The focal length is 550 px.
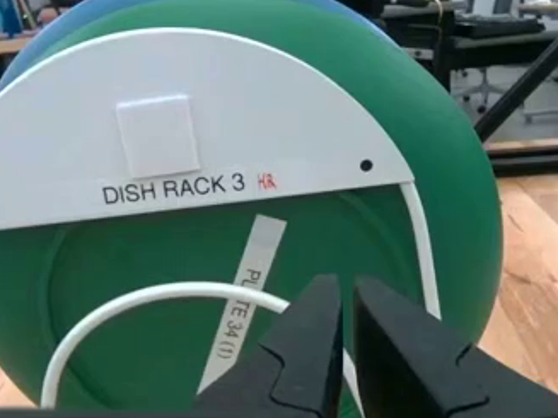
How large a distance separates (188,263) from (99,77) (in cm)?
7.7

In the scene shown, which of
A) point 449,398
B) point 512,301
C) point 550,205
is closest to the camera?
point 449,398

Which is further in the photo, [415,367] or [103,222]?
[103,222]

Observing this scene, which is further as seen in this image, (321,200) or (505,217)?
(505,217)

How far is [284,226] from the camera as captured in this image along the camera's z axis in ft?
0.698

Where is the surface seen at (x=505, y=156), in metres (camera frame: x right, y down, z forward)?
(0.329, -0.077, 0.784)

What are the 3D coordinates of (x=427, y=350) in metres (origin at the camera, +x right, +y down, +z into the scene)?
(0.019, 0.018, 0.071)

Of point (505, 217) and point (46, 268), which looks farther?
point (505, 217)

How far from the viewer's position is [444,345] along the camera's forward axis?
7.3 cm

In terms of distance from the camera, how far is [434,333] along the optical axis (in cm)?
7.7

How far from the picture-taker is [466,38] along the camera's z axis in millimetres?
1255

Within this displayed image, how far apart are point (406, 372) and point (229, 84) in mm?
137

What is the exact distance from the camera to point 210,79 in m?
0.187

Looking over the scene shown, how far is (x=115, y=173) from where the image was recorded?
0.648 ft

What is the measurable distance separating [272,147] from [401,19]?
1143 millimetres

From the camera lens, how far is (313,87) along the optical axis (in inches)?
7.35

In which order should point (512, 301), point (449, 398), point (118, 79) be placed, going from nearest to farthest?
point (449, 398)
point (118, 79)
point (512, 301)

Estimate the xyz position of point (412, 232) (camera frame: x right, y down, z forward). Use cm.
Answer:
(5.1, 0.9, 20.9)

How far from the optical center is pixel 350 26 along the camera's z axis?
208 mm

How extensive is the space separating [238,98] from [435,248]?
0.315 feet

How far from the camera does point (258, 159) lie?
194mm

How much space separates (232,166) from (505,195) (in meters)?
0.583

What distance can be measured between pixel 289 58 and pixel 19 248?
0.124 metres
